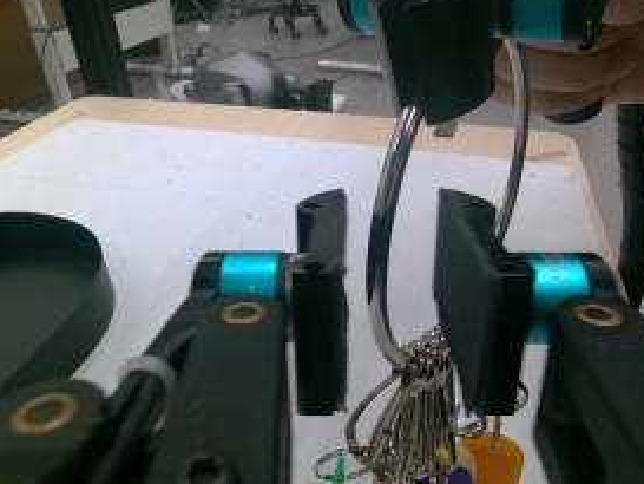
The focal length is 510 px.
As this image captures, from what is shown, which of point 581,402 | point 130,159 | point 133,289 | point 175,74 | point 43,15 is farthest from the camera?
point 175,74

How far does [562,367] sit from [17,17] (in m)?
2.70

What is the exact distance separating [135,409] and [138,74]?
269.5 cm

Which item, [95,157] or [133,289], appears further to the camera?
[95,157]

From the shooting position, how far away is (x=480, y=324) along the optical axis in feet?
0.26

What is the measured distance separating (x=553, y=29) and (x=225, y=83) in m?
1.85

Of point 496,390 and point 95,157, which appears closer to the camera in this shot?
point 496,390

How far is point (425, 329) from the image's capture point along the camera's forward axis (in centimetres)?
27.9

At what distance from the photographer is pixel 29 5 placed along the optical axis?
1.85 metres

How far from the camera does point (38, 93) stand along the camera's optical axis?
2.38 meters

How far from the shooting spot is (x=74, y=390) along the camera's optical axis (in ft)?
0.20

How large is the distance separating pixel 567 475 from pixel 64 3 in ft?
4.59

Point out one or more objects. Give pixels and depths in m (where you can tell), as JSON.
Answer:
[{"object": "large metal ring", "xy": [376, 265]}, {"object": "tags", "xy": [496, 475], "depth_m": 0.172}]

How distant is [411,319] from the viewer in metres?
0.29

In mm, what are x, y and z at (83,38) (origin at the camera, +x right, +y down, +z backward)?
(-561, -480, -1221)

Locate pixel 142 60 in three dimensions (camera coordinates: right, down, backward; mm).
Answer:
(-914, -932, -2638)

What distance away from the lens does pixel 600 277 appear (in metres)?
0.08

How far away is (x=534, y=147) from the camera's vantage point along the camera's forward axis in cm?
48.4
